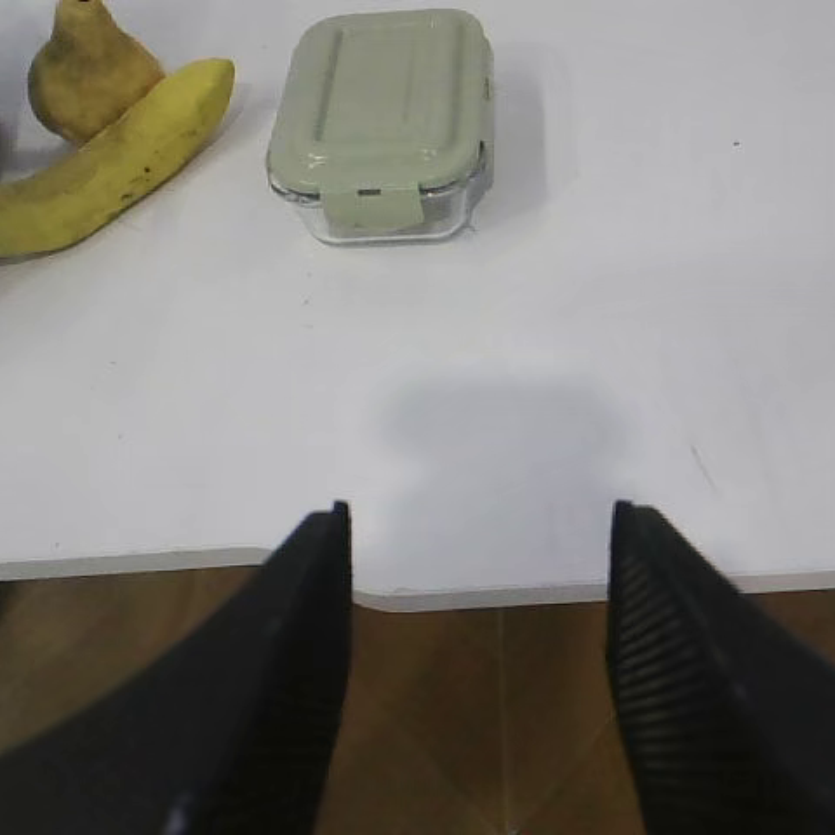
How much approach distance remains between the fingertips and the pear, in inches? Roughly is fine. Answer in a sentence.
The axial distance from the jaws to the pear is 16 inches.

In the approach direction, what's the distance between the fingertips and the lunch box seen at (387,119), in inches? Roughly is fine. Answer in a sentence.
Counting only the direction the gripper points, the lunch box is ahead of the jaw tips by 12 inches.

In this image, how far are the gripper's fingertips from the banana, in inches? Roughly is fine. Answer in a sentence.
Right now, the banana is 16 inches from the gripper tips.

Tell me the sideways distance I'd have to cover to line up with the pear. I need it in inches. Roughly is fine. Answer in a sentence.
To line the gripper up with the pear, it needs to move 8 inches left.

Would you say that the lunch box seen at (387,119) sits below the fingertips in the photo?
No.

